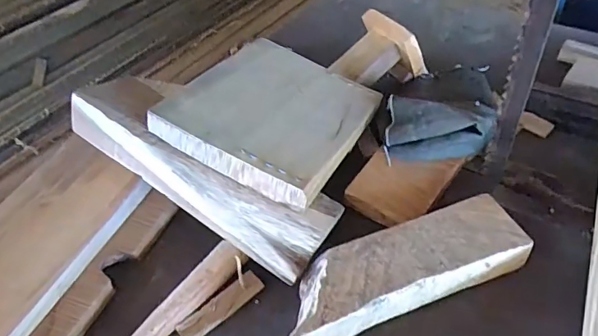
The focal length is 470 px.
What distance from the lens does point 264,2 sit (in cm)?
174.1

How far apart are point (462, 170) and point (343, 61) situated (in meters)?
0.173

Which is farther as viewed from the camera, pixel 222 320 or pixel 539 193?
pixel 539 193

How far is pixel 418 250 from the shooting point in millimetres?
341

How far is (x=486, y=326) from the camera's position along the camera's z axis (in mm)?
327

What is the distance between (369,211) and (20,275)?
0.893 ft

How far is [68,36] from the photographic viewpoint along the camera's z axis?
1.252m

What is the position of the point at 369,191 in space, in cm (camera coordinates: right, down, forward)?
(6.0, 2.0, 40.0)

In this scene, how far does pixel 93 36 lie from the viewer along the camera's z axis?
51.75 inches

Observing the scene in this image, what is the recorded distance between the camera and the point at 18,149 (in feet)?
3.789

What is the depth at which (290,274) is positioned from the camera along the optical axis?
1.107 feet

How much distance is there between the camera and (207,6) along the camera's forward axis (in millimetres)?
1545

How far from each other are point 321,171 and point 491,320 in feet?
0.522

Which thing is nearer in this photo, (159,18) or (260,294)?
(260,294)

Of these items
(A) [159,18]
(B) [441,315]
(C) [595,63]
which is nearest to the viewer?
(B) [441,315]

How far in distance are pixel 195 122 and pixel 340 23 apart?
0.378 metres

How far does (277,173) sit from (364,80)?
20.8 centimetres

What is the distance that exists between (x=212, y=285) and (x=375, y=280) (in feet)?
0.400

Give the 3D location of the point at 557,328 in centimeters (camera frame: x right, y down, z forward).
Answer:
(17.4, 10.8, 31.8)

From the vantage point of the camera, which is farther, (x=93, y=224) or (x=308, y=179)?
(x=93, y=224)

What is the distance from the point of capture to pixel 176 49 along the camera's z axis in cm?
147.9

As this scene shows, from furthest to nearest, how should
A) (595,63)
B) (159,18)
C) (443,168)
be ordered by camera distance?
1. (159,18)
2. (595,63)
3. (443,168)

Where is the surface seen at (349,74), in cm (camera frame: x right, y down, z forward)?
(5.4, -10.1, 50.2)
